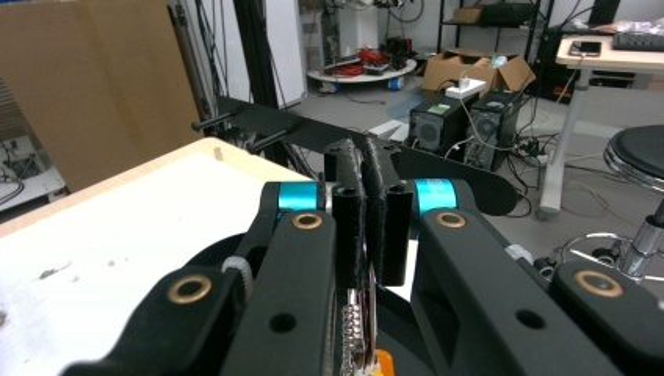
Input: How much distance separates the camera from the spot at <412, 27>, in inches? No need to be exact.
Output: It's about 125 in away.
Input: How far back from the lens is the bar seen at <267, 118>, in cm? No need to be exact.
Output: Approximately 27 cm.
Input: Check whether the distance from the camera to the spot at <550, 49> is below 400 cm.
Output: Yep.
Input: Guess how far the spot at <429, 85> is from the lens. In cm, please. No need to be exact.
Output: The spot at <429, 85> sits about 249 cm away.
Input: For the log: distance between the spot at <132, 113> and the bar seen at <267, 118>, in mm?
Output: That's roughly 1737 mm.
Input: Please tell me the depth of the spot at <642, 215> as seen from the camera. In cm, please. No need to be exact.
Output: The spot at <642, 215> sits about 140 cm away.
